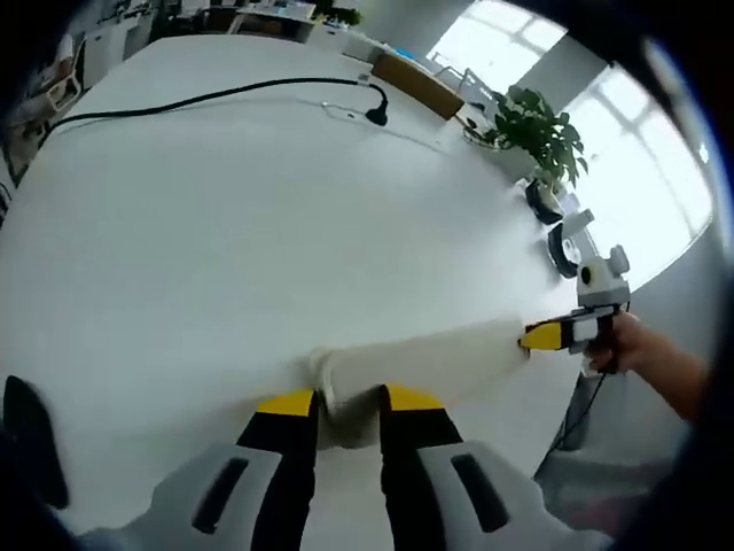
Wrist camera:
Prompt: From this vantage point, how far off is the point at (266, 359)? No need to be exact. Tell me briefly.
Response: Estimated at 130mm.

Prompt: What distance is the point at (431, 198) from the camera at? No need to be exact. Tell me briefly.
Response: Maybe 299mm.

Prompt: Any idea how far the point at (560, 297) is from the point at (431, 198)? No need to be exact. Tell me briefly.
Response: 445mm

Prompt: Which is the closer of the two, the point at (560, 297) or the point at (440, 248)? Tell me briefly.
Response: The point at (440, 248) is the nearer one.

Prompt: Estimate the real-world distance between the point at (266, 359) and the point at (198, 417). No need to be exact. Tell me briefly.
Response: Approximately 56mm.

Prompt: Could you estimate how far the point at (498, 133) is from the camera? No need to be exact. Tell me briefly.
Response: Depth: 561mm.

